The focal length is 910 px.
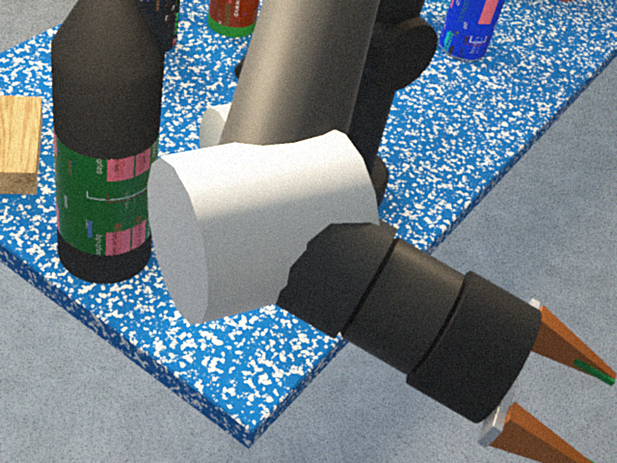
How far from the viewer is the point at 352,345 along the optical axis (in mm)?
1839

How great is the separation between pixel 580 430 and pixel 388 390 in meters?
0.387

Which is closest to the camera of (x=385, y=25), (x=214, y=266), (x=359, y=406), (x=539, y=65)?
(x=214, y=266)

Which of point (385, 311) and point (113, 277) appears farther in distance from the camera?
point (113, 277)

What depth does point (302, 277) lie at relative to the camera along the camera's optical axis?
0.492m

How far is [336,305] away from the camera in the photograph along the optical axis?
493mm

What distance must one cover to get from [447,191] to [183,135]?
302mm

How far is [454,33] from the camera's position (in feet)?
3.920

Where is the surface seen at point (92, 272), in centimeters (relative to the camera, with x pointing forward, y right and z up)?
(83.9, -19.9, -3.8)

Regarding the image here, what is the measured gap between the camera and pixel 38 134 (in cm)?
93.4

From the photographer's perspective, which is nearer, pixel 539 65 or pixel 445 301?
pixel 445 301

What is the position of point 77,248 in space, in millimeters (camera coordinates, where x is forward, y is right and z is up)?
(822, -208, -15)

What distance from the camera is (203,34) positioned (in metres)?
1.159

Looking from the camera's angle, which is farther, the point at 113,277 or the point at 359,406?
the point at 359,406

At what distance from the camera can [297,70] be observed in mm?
530

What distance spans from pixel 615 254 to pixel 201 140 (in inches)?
60.79

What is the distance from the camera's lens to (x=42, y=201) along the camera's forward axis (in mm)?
911

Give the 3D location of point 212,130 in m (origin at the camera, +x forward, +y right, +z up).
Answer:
(0.841, -0.088, 0.093)

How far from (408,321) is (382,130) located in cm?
45.6

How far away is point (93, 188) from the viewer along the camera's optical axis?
0.764 metres

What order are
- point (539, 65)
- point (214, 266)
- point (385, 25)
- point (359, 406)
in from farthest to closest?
point (359, 406), point (539, 65), point (385, 25), point (214, 266)

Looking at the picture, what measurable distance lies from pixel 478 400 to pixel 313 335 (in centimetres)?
37.0

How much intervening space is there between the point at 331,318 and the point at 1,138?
1.803 feet
